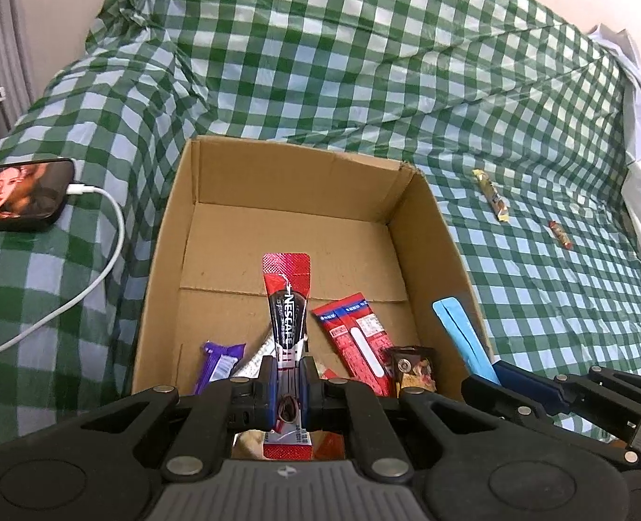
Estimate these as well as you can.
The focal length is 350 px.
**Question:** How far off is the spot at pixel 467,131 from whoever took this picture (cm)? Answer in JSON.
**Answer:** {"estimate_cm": 65.4}

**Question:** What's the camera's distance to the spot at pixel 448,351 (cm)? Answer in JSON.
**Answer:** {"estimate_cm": 32.5}

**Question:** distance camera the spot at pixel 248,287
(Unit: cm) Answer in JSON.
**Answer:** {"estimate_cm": 36.7}

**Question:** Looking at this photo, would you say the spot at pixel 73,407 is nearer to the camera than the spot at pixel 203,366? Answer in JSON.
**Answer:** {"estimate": true}

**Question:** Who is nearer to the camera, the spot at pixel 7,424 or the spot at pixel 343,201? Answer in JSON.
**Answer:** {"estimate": "spot at pixel 7,424"}

